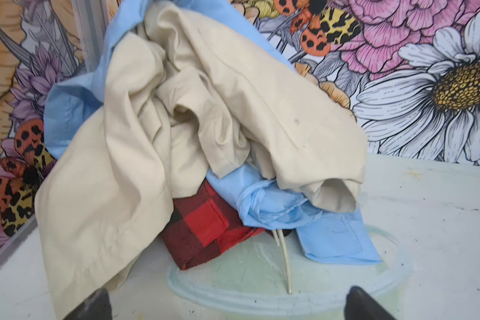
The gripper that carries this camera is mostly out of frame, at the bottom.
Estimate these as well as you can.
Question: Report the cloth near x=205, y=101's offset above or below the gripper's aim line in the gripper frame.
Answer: up: 3.1 centimetres

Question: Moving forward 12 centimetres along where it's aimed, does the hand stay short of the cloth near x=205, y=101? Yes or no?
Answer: yes

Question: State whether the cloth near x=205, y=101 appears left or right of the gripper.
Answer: left

